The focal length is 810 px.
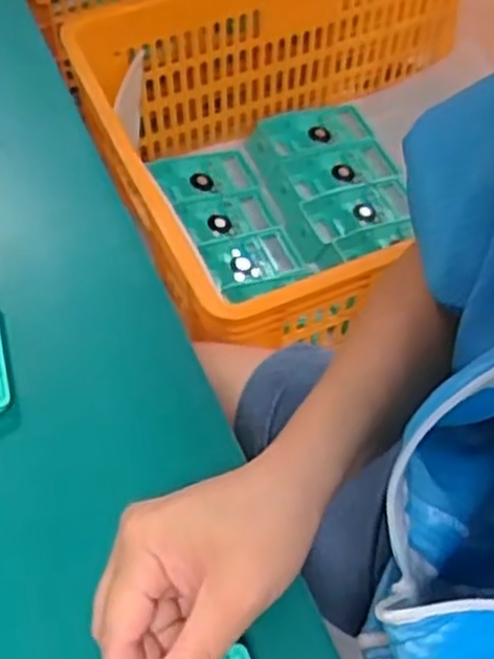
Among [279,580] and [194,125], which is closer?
[279,580]

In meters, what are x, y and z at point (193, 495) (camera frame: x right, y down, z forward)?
(-0.023, 0.071, 0.349)

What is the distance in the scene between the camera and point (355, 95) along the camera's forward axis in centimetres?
134.8

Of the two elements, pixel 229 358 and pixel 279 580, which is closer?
pixel 279 580

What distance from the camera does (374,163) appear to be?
1251 millimetres

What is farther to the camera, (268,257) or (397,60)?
(397,60)

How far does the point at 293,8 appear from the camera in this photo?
1136 millimetres

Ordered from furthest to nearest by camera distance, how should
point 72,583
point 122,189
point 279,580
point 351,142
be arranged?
1. point 351,142
2. point 122,189
3. point 72,583
4. point 279,580

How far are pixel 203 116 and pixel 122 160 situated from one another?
372mm

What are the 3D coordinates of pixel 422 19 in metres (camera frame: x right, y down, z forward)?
(0.276, -0.488, 1.269)

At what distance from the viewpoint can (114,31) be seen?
1.025 metres

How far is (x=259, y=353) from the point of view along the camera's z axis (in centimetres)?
76.8

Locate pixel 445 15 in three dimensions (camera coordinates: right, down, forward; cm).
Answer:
(31.5, -50.0, 128.2)

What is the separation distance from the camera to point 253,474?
0.361m

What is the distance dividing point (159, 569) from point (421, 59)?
1.204m

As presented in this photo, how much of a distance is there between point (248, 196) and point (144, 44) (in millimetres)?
284

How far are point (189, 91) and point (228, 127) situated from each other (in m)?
0.112

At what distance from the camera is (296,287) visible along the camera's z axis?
0.764 m

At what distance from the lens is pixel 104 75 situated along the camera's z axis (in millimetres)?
1096

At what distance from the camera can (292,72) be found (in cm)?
123.7

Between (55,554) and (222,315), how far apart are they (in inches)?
13.40

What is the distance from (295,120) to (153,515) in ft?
3.459

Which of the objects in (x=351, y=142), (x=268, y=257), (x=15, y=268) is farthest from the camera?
(x=351, y=142)
